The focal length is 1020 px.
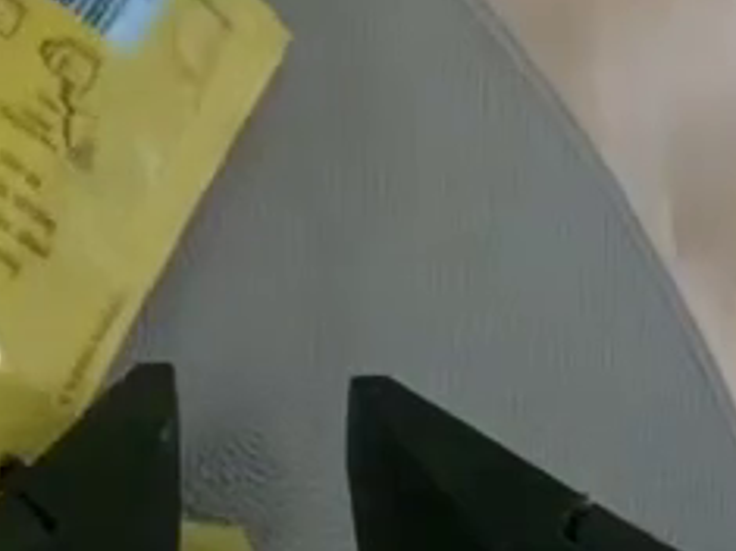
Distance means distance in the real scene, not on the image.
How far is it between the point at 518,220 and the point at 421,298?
2.4 centimetres

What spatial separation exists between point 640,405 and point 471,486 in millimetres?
88

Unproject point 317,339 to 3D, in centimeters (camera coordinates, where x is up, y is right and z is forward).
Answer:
(-0.8, -0.7, 13.2)

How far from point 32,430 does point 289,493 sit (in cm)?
3.5

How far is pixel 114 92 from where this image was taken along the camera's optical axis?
118 millimetres

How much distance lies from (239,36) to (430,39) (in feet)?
0.121

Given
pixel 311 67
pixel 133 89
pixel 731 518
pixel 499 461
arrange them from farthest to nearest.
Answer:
pixel 731 518
pixel 311 67
pixel 133 89
pixel 499 461

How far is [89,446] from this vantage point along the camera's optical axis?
0.083 metres

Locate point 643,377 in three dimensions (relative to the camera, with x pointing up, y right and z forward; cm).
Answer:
(-1.5, 4.1, 16.6)

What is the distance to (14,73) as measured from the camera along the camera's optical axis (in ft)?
0.362

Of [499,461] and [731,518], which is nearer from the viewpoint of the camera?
[499,461]

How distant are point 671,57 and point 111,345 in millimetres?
125

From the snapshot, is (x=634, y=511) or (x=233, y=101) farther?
(x=634, y=511)

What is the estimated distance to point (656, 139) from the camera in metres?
0.184

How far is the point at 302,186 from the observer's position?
13.7cm

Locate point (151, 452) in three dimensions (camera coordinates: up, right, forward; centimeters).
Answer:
(-1.5, -1.8, 8.4)

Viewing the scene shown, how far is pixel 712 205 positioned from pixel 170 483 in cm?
12.9

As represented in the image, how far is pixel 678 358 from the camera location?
17.1 cm

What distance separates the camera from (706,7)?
20.3 cm

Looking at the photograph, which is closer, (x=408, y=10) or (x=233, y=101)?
(x=233, y=101)

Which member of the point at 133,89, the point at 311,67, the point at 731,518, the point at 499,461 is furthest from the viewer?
the point at 731,518

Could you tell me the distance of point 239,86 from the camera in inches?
5.13

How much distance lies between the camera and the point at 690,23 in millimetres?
199
